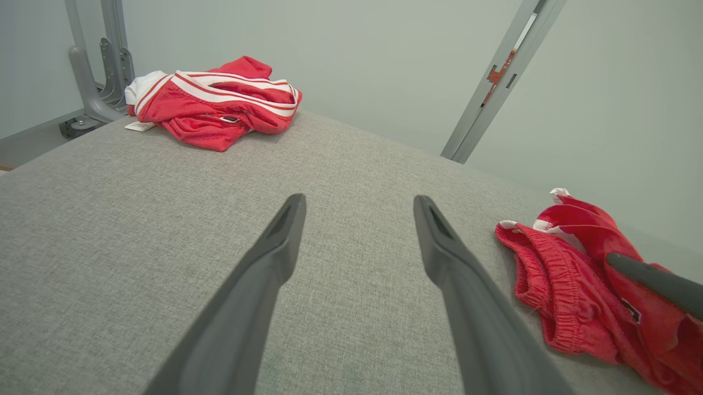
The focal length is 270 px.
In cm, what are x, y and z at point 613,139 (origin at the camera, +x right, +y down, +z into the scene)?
(66.6, -12.5, 65.2)

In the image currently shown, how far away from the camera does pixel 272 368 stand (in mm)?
155

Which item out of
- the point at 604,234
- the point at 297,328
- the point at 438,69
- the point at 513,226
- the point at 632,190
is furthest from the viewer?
the point at 632,190

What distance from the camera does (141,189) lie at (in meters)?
0.226

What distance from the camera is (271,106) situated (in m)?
0.332

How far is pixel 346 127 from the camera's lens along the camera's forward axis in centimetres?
44.2

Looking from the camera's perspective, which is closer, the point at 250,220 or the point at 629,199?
the point at 250,220

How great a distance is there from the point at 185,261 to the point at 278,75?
649 millimetres

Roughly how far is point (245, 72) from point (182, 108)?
3.94 inches

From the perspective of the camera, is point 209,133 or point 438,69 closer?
point 209,133

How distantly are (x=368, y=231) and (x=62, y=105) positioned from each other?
2.973 feet

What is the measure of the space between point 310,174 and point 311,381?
19.4cm

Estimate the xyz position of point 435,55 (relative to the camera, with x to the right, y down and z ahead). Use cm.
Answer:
(20.0, -31.5, 62.9)

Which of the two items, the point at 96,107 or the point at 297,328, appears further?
the point at 96,107

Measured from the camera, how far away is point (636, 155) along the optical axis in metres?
0.660

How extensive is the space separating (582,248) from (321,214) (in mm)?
238

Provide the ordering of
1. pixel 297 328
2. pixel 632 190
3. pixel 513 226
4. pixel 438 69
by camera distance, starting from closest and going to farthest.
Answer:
pixel 297 328 → pixel 513 226 → pixel 438 69 → pixel 632 190

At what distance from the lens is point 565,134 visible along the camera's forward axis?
66.9 cm

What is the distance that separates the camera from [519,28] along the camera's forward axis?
22.42 inches

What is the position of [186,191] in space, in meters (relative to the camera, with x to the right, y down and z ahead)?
(-0.146, 0.003, 0.235)

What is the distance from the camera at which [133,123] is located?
11.97 inches

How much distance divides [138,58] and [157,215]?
84.2cm

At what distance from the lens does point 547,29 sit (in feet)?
1.839
